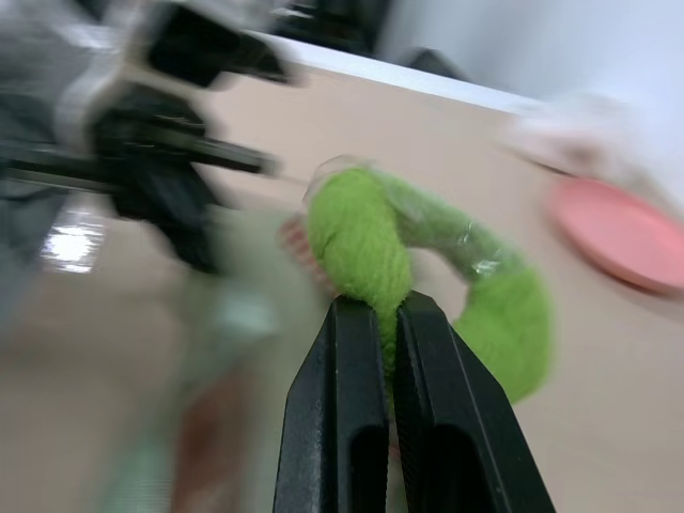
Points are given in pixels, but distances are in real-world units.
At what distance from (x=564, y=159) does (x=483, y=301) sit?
606mm

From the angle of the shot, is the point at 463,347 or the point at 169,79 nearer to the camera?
the point at 463,347

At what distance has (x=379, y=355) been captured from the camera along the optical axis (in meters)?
0.070

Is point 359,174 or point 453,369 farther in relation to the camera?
point 359,174

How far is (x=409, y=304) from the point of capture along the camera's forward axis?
85 millimetres

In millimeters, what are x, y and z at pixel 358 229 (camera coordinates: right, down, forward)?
(4, -6, 89)

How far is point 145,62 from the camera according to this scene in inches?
7.13

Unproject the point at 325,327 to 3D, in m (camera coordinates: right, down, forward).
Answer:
(-0.003, 0.014, 0.083)

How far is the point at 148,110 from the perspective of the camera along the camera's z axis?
0.187 meters

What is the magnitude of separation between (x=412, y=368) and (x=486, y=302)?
0.171ft

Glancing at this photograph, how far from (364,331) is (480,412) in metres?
0.023

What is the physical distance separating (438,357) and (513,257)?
0.190ft

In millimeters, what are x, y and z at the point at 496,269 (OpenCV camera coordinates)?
(43, 3, 115)

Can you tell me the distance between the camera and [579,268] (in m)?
0.447

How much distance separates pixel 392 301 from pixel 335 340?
1.6 cm

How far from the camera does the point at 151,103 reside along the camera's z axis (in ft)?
0.617

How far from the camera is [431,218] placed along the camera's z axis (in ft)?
0.356

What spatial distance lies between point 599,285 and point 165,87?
435 millimetres

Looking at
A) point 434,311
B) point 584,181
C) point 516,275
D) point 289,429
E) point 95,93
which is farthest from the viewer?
point 584,181

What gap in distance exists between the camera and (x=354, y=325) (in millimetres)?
77

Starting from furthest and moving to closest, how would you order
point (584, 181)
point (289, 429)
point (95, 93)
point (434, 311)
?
point (584, 181), point (95, 93), point (434, 311), point (289, 429)

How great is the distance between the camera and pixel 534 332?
113 mm

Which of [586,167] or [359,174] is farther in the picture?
[586,167]
